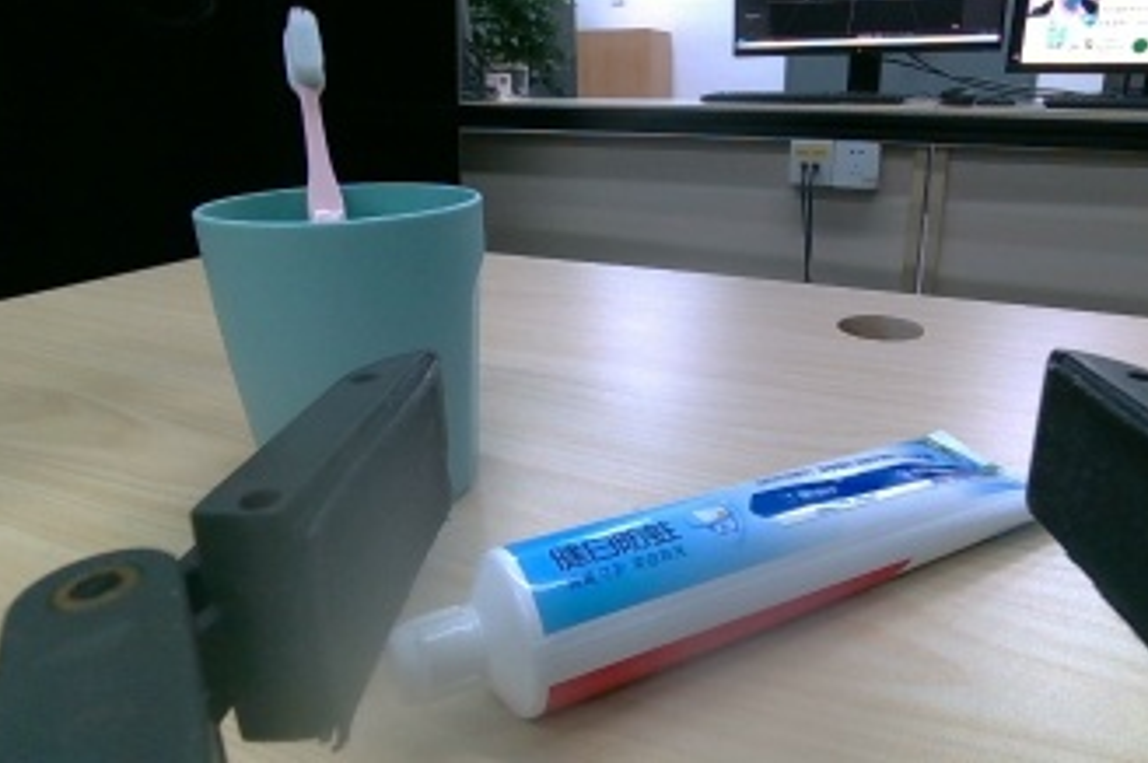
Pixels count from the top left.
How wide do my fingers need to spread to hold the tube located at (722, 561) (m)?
About 0.038 m, judging by the image.
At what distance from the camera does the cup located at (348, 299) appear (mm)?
Estimated at 213 mm.
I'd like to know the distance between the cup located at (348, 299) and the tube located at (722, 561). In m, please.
Straight line: 0.126 m.
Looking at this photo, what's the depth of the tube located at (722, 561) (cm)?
Its depth is about 18.3 cm.
